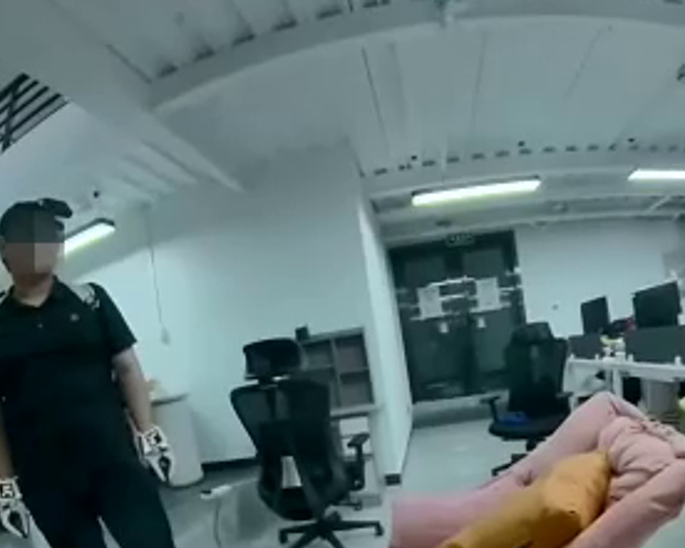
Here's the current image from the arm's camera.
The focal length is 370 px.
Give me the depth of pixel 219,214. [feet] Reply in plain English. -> The z-distance from the camera to pixel 219,214 is 11.1 ft.
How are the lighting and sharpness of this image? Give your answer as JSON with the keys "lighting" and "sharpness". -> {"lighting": "indoor, from ceiling tube lights, with a cool bluish-green tint", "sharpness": "somewhat soft and low in detail"}
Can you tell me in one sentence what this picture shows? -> It shows an office seen through a wide-angle lens, with a person in dark clothes and a cap on the left, black office chairs, desks with monitors, and a pink and mustard-yellow soft furnishing or fabric in the foreground.
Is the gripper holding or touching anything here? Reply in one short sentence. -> No gripper jaws can be clearly seen at the edge of the view, so I can't tell that anything is being held.
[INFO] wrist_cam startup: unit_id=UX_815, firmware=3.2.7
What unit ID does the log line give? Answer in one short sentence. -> The unit ID in the log line is UX_815.
